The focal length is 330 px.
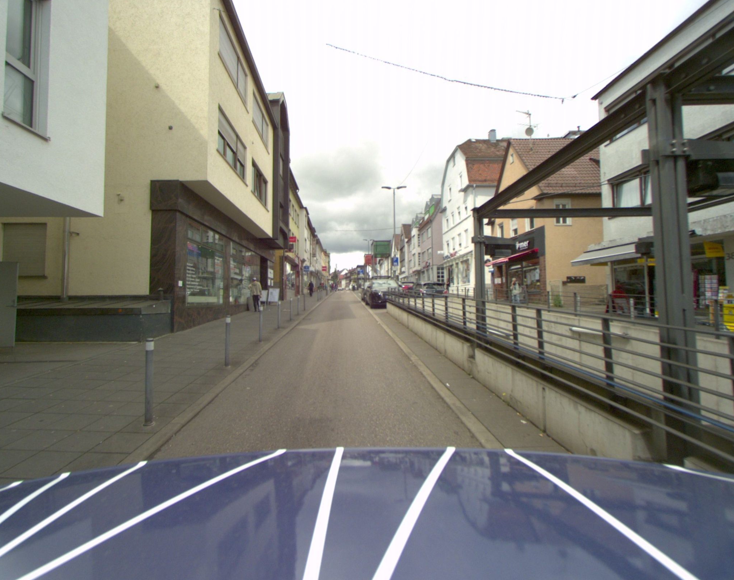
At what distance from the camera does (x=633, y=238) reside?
13.7 m

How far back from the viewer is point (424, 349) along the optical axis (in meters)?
7.91

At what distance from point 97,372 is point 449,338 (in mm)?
6431

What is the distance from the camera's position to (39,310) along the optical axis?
797cm

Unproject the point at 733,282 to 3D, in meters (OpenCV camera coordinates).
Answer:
(11.30, -0.24, 11.22)

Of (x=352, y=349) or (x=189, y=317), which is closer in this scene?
(x=352, y=349)

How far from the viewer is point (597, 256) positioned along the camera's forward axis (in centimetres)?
1480

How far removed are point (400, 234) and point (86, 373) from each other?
69.3 metres

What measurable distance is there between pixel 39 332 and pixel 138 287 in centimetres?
232

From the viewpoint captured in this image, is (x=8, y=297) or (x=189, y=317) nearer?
(x=8, y=297)

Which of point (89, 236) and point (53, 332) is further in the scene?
point (89, 236)

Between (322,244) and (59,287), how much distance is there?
190 ft

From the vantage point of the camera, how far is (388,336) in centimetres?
985

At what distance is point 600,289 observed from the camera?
67.8ft

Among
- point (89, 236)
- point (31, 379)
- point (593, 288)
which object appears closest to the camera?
point (31, 379)

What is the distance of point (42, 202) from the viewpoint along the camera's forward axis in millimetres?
4895

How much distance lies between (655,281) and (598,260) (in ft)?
7.42

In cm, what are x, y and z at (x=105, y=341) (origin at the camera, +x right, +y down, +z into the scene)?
(-627, 123, 735)

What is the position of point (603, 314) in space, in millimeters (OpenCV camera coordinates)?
(10899, 1113, 16310)

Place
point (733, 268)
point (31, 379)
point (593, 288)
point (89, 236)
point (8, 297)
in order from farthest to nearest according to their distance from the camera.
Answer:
point (593, 288) > point (733, 268) > point (89, 236) > point (8, 297) > point (31, 379)

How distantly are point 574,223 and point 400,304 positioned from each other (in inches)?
333

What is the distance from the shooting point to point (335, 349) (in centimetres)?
815

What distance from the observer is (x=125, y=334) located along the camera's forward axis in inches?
291
